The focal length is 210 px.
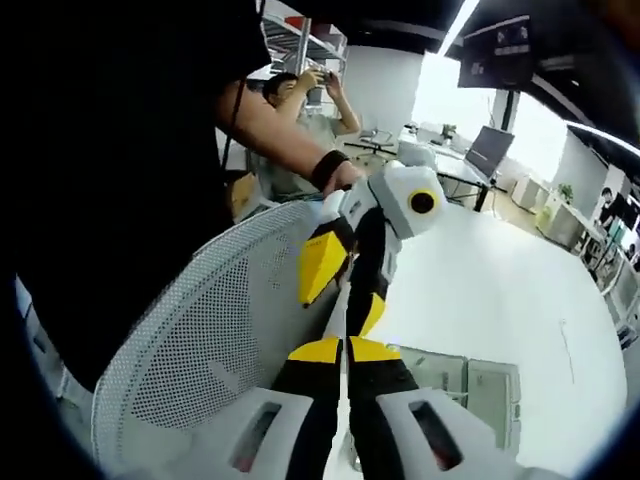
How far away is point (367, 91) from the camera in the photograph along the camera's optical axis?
12.209 feet

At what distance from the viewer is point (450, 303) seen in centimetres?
34.1

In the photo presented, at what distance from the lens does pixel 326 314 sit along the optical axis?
1.073 ft

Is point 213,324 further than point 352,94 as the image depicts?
No

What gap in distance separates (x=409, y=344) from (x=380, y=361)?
23.6 centimetres

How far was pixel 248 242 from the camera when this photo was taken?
215 millimetres

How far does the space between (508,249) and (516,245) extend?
0.085m

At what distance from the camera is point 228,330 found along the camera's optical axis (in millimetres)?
193

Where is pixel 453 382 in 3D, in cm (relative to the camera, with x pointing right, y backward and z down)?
(15.8, -20.6, 18.6)

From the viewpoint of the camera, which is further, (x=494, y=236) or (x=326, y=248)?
(x=494, y=236)

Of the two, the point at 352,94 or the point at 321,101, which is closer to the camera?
the point at 321,101

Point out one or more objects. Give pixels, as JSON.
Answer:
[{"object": "dark hanging screen", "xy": [497, 52]}]

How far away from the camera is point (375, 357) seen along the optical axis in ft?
0.280

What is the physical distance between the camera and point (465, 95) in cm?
295.0

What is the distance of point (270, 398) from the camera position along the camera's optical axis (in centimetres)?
5.2

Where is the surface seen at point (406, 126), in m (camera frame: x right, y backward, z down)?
(1.439, -3.649, -2.389)

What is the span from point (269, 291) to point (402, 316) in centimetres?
21.0

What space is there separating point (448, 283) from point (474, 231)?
1.006ft
